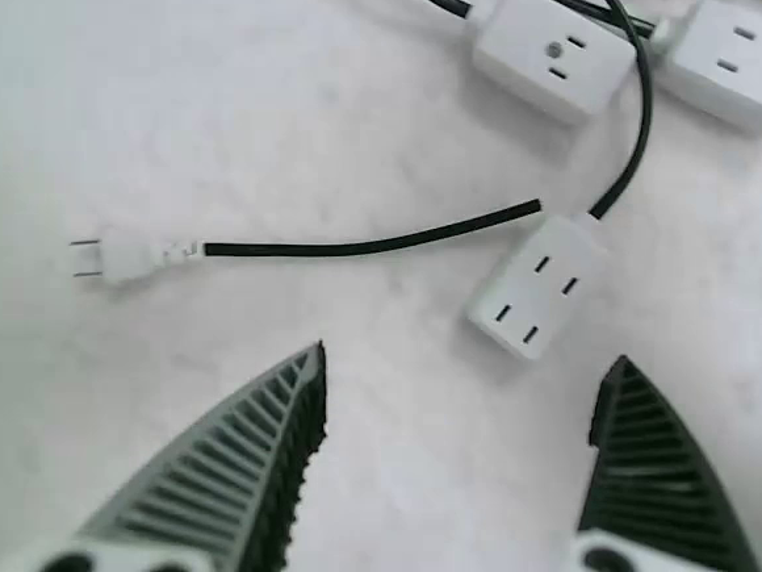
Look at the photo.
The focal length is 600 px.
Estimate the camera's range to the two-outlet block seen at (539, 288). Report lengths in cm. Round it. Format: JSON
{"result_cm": 21}
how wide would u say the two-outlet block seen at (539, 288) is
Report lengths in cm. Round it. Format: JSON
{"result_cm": 3}
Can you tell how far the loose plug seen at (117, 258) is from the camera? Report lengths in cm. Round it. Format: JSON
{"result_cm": 22}
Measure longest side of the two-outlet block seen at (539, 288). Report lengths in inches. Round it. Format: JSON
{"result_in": 2}
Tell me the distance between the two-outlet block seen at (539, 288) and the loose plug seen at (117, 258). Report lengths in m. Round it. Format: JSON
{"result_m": 0.15}
